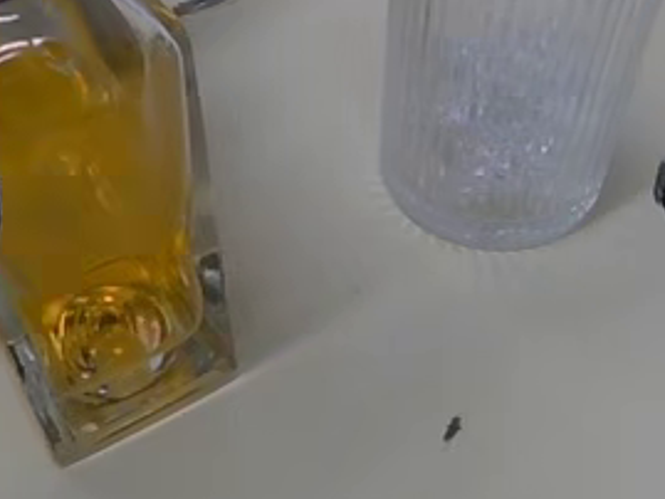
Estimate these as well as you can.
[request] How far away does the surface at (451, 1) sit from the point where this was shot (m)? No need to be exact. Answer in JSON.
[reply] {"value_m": 0.23}
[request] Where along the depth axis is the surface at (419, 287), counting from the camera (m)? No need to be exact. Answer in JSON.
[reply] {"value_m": 0.28}
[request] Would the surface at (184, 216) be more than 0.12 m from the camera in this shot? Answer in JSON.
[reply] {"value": true}
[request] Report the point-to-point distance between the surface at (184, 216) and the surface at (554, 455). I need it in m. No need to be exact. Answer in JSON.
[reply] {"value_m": 0.11}
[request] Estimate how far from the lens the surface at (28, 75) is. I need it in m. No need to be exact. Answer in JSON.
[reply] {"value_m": 0.16}
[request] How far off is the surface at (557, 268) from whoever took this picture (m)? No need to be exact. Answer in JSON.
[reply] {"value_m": 0.28}
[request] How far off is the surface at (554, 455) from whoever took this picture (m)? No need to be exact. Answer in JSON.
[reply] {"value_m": 0.25}
